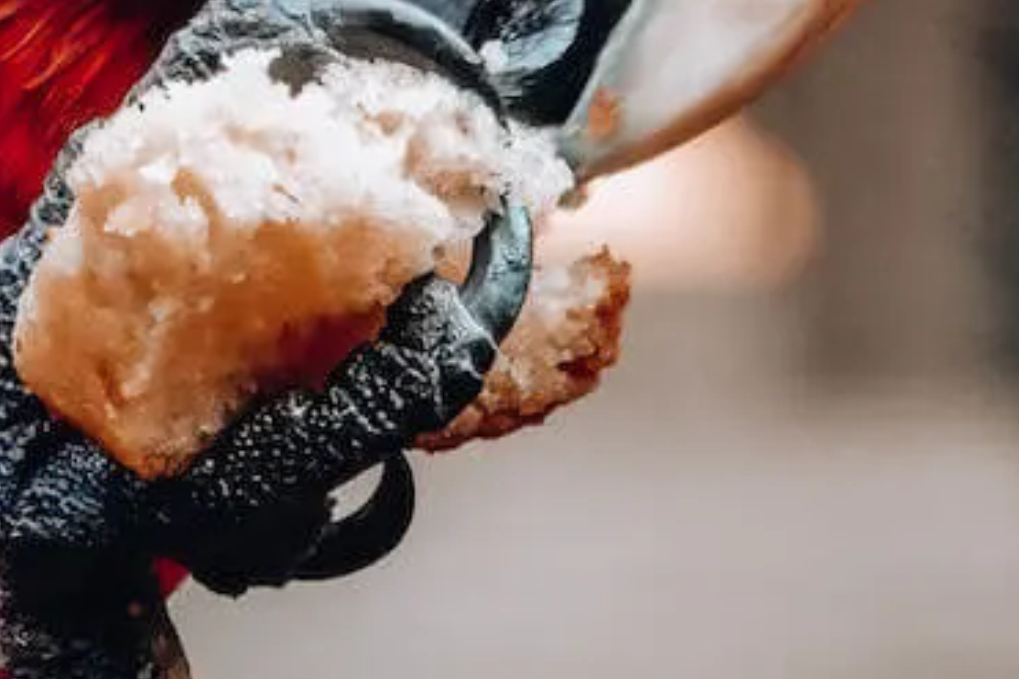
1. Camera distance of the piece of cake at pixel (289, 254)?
Roughly 45 cm
